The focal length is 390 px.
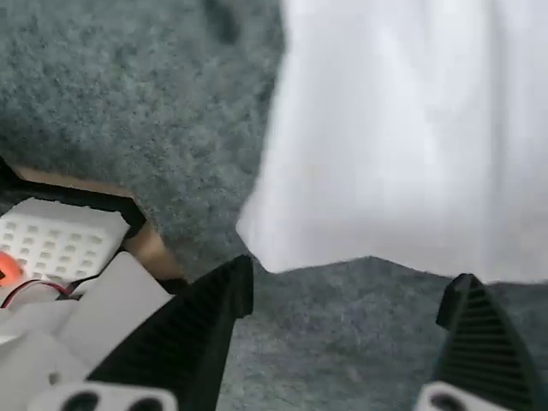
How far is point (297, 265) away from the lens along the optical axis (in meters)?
0.182

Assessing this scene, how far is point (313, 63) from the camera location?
5.30 inches

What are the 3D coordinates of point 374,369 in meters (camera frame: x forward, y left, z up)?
(0.212, -0.051, -0.090)

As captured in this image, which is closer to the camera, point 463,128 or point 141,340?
point 141,340

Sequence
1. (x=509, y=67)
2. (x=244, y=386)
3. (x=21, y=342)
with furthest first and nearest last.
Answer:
(x=244, y=386), (x=21, y=342), (x=509, y=67)

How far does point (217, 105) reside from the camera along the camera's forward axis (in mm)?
149

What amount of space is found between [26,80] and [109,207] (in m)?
0.062

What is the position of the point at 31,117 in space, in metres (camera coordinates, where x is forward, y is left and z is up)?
(0.169, 0.109, 0.038)

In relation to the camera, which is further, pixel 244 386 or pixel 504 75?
pixel 244 386

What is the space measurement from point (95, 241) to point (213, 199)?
0.058m

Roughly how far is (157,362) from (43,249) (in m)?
0.134

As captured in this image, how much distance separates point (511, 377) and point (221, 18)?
0.132 metres

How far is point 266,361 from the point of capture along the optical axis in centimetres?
22.6

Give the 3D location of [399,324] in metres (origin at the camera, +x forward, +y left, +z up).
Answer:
(0.191, -0.058, -0.059)

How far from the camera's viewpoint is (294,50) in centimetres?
13.4

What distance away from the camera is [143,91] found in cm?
15.2

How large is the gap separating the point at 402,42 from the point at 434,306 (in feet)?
0.389

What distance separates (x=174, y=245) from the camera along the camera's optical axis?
18.9 centimetres

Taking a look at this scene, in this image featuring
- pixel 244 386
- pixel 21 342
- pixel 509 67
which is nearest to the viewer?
pixel 509 67

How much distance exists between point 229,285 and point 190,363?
31mm

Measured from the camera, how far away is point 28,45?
0.498ft

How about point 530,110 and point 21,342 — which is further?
point 21,342

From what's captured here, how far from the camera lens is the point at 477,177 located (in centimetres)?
14.5
